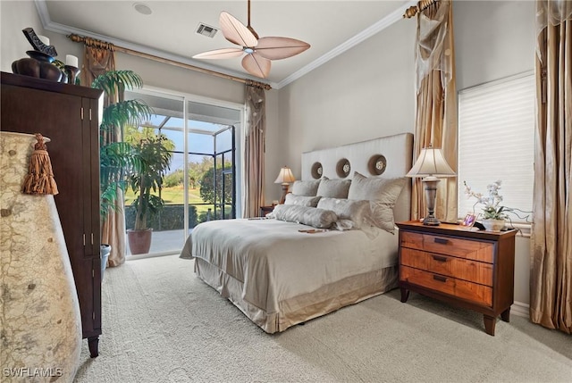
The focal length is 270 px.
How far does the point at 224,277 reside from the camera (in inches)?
98.9

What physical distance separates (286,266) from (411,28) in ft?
9.90

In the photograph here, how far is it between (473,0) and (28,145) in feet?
11.8

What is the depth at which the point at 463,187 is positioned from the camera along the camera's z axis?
2.65 metres

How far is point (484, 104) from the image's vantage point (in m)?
2.48

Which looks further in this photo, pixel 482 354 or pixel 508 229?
pixel 508 229

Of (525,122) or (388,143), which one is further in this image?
(388,143)

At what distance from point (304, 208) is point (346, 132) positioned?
1539mm

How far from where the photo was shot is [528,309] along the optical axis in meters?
2.17

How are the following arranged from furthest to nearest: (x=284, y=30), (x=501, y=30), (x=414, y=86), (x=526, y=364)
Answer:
(x=284, y=30) > (x=414, y=86) > (x=501, y=30) > (x=526, y=364)

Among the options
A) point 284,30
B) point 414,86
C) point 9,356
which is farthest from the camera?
point 284,30

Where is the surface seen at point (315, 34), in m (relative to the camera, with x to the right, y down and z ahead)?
(0.39, -2.13, 3.63)

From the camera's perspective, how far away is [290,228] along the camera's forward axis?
2615mm

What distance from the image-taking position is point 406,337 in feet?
6.20

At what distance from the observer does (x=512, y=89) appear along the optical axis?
2316mm

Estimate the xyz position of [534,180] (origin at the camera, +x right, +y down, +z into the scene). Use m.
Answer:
(1.96, -0.08, 2.12)

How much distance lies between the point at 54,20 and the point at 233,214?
368 cm

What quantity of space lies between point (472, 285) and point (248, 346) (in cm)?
171

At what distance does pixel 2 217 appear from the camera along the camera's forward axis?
1178 mm

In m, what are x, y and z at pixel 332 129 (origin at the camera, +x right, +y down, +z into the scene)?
(0.72, -0.96, 4.12)

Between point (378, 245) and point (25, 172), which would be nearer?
point (25, 172)

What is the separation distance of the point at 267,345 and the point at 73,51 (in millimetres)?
4345

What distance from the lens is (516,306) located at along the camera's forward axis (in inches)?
88.8
